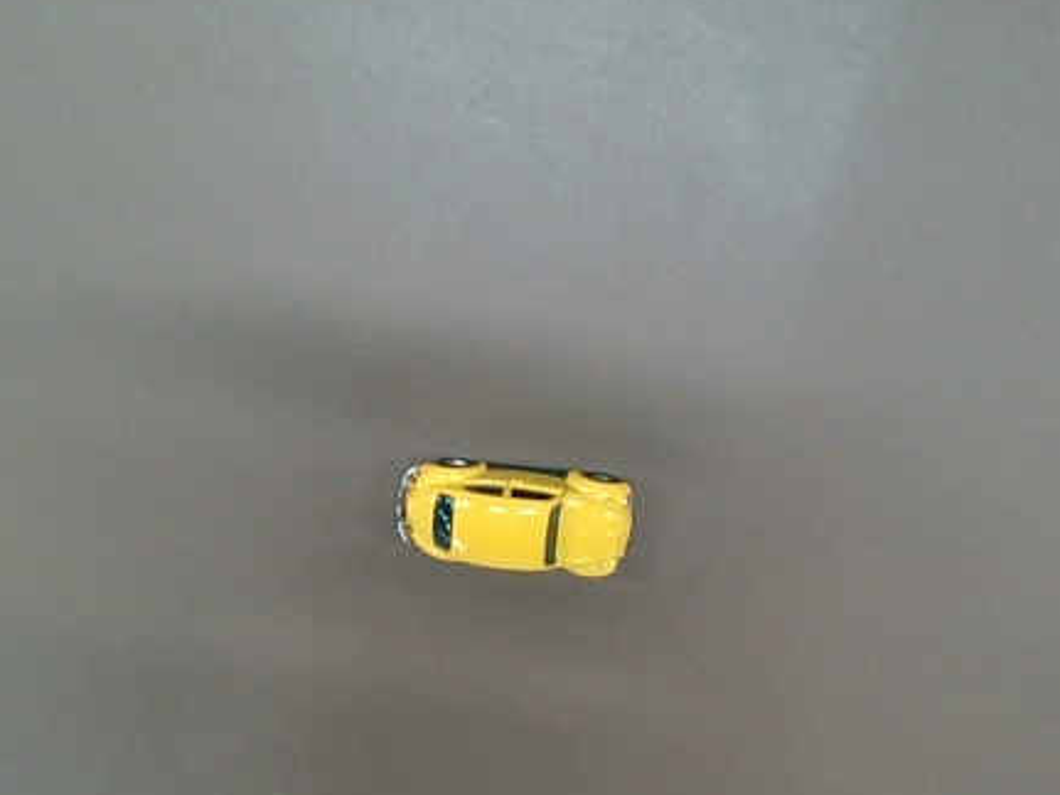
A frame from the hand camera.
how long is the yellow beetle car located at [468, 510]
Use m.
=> It measures roughly 0.107 metres.
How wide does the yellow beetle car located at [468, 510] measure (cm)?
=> 4.8 centimetres or so.
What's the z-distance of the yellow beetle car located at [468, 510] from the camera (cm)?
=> The depth is 42.5 centimetres.
